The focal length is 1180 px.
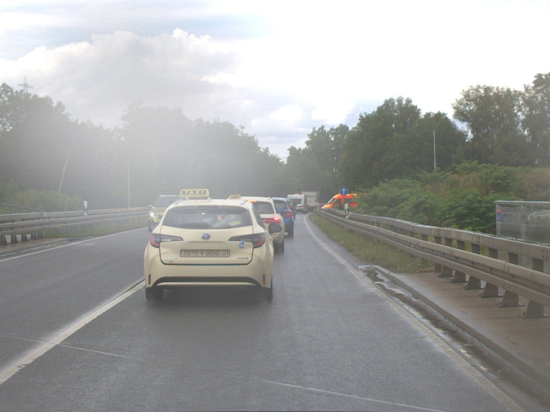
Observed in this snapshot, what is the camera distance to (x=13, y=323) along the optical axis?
13.4m

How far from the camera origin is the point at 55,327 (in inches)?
517

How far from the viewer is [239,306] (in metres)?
15.5

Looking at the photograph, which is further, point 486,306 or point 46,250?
point 46,250

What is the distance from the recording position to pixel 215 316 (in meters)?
14.6

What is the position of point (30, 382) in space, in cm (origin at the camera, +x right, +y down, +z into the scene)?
(-193, 139, 928)

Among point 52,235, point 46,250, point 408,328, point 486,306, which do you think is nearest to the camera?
point 408,328

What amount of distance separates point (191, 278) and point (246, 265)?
73cm

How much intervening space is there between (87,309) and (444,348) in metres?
5.36

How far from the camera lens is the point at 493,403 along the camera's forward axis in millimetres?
8470

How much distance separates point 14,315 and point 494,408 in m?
7.53

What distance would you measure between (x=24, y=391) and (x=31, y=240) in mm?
25779

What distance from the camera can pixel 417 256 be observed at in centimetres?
2582

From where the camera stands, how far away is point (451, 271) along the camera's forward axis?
64.4ft

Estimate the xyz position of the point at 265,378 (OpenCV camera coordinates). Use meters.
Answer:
(-0.08, 1.42, 9.74)

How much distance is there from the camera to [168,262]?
15.2 m

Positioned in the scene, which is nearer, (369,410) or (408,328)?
(369,410)

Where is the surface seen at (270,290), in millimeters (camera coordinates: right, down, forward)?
(-57, 1103, 15393)

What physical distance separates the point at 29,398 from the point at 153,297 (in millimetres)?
6884

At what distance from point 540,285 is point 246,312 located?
14.3 ft

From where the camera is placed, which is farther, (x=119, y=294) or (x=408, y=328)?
(x=119, y=294)

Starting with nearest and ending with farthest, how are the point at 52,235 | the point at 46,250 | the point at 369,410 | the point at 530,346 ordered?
the point at 369,410, the point at 530,346, the point at 46,250, the point at 52,235

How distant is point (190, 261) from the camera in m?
15.2
